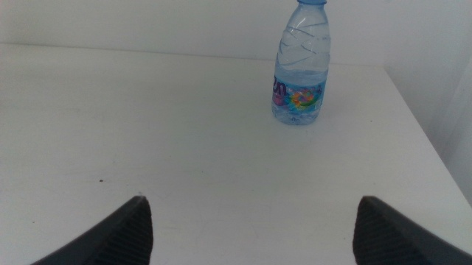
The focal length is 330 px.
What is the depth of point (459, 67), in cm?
60.0
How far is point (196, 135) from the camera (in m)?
0.42
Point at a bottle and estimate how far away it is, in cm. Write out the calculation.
Pixel: (302, 61)
Endpoints: (276, 59), (327, 64)
Apparent size = √((327 − 276)² + (64 − 59)²) = 51 px
Physical size ≈ 6.1 cm
Depth = focal length × physical size ÷ apparent size = 330 × 6.1 ÷ 51 = 39.5 cm
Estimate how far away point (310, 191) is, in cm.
34.8
